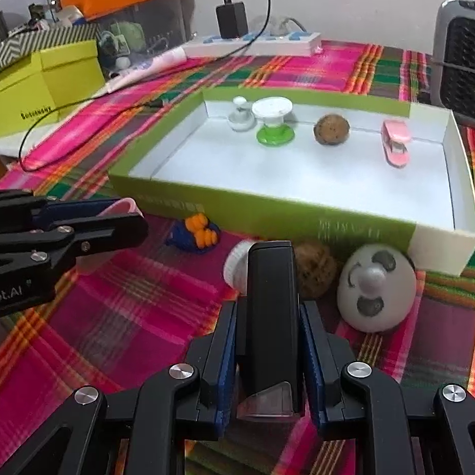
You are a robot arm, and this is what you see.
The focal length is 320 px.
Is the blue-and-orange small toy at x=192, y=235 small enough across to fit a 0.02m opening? no
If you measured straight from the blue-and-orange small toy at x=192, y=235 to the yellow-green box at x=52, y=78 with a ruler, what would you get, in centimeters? approximately 42.6cm
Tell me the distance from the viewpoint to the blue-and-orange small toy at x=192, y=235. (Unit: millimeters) approximately 190mm
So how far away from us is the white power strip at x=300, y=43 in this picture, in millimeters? approximately 421mm
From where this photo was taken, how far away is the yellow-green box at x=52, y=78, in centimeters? approximately 37.4cm
